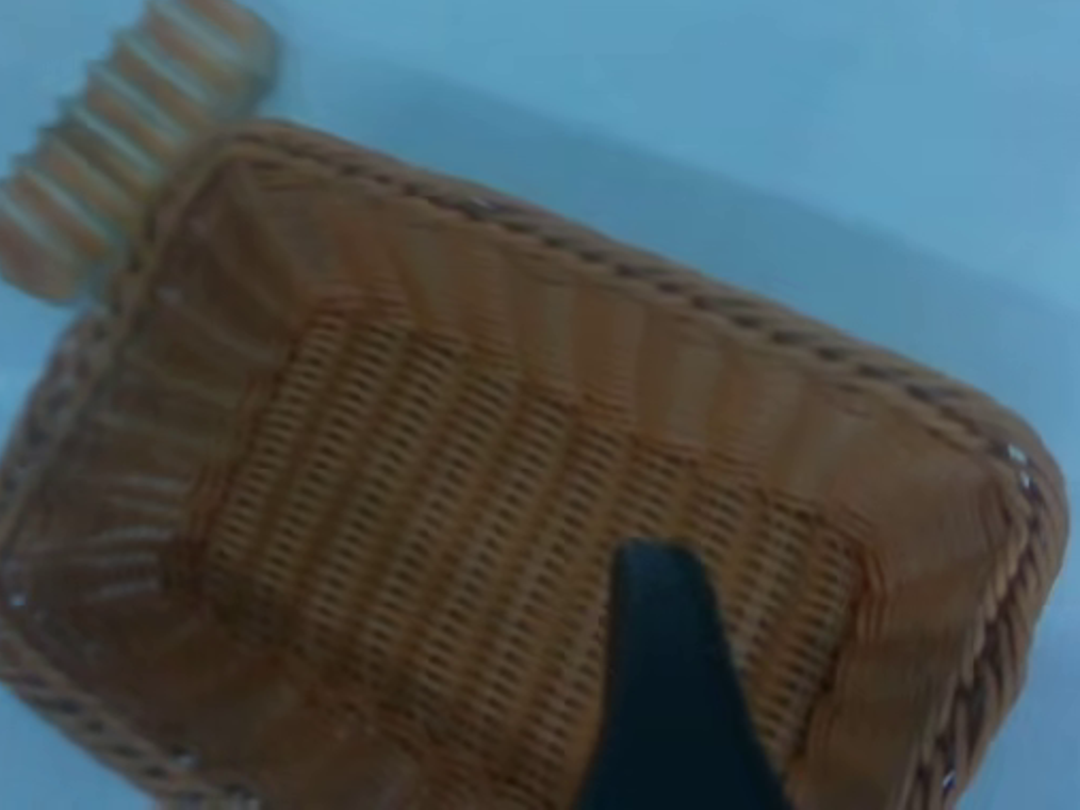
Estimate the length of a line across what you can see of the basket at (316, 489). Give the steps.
Actual span ≈ 29.5 cm
Edges: (42, 379), (976, 762)
Apparent span = √((976 - 42)² + (762 - 379)²) = 1009 px
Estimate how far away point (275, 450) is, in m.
0.487
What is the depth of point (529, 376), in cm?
47.0
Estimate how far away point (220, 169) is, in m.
0.439
